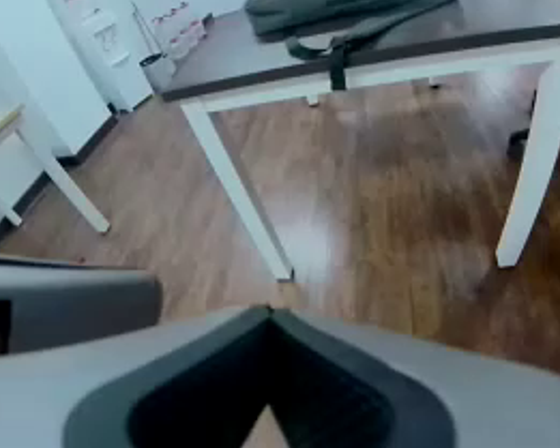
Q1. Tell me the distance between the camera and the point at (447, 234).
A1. 1.10 m.

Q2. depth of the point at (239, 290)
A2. 1.22 m.

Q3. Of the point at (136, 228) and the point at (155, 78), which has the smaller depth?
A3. The point at (136, 228).

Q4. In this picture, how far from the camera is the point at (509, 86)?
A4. 1.44 m.

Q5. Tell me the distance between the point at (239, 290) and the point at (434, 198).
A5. 0.83 m.

